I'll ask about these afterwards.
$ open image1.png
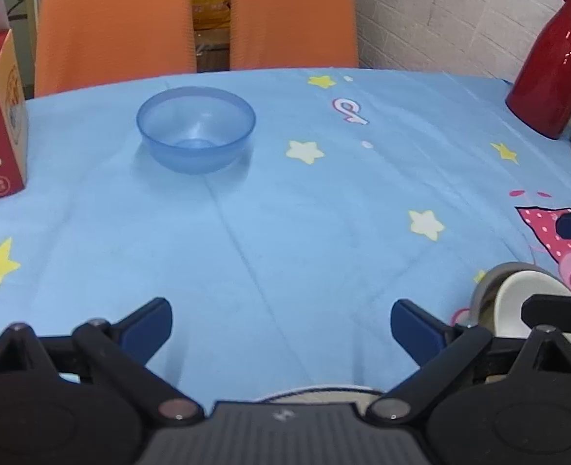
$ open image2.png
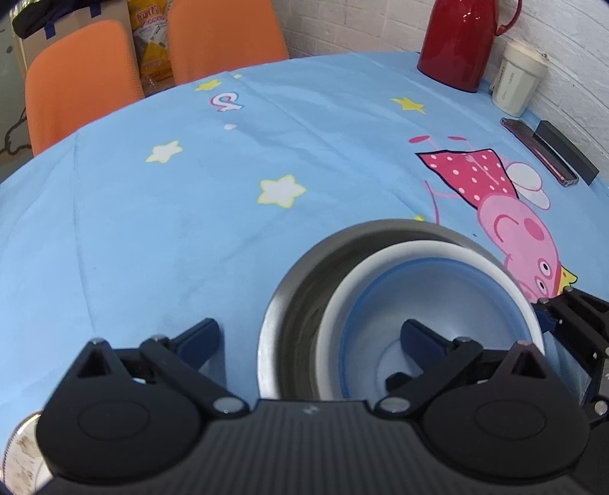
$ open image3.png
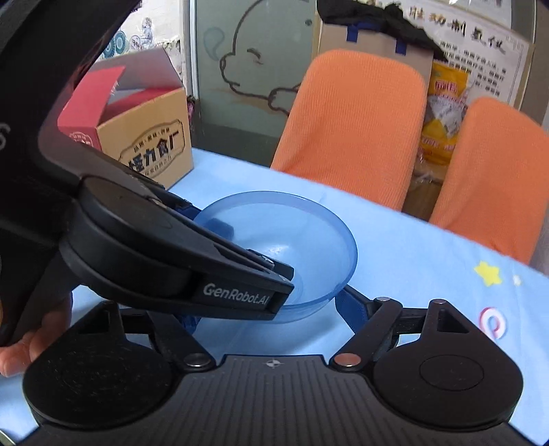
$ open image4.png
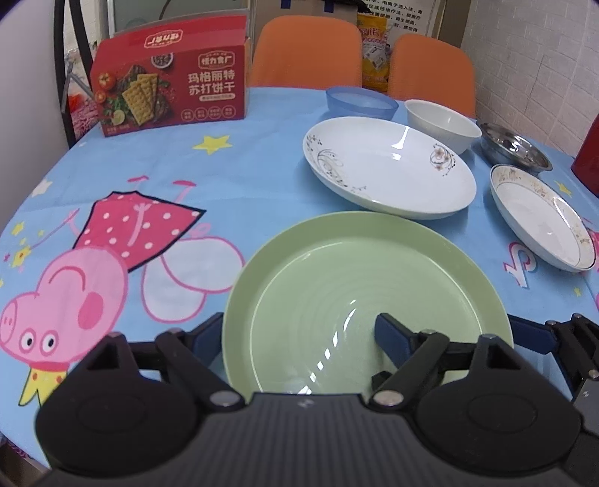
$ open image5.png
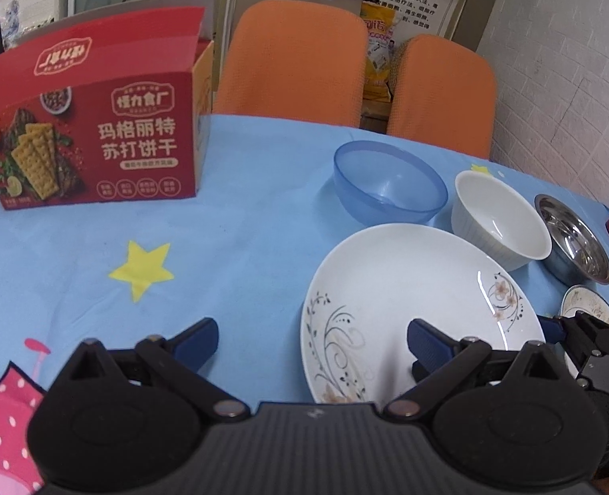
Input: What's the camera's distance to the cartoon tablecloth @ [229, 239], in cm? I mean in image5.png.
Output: The camera sees the cartoon tablecloth @ [229, 239] at a depth of 21.2 centimeters.
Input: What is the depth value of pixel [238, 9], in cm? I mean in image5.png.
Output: The scene depth at pixel [238, 9] is 73.4 centimeters.
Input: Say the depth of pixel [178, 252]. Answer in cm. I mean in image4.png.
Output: Along the camera's viewing axis, pixel [178, 252] is 19.0 centimeters out.
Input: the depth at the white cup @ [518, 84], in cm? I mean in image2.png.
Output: By my estimate, the white cup @ [518, 84] is 34.1 centimeters from the camera.
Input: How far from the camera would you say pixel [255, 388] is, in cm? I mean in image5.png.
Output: The image puts pixel [255, 388] at a depth of 14.7 centimeters.
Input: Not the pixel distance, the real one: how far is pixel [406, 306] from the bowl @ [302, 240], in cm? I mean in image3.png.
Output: Taking depth into account, pixel [406, 306] and the bowl @ [302, 240] are 10.2 centimeters apart.
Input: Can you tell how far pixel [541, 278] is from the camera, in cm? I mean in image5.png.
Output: The depth of pixel [541, 278] is 24.3 centimeters.
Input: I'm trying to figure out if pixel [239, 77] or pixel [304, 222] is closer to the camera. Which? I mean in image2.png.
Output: Pixel [239, 77] and pixel [304, 222] differ in depth, and the closer of them is pixel [304, 222].
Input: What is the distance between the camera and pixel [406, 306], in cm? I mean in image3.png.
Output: Pixel [406, 306] lies at roughly 18.0 centimeters from the camera.
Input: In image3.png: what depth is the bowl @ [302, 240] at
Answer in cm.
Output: From where the picture was taken, the bowl @ [302, 240] is about 18.6 centimeters away.
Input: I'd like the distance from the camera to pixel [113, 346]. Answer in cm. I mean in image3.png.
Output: The camera sees pixel [113, 346] at a depth of 5.4 centimeters.
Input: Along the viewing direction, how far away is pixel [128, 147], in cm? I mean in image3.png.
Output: The distance between the lens and pixel [128, 147] is 20.1 centimeters.
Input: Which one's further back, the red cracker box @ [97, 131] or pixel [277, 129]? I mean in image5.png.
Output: Comparing the red cracker box @ [97, 131] with pixel [277, 129], the object at greater depth is pixel [277, 129].
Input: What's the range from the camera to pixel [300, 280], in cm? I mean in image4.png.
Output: The scene depth at pixel [300, 280] is 16.8 centimeters.
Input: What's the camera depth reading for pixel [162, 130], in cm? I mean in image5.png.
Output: Pixel [162, 130] sits 18.3 centimeters from the camera.
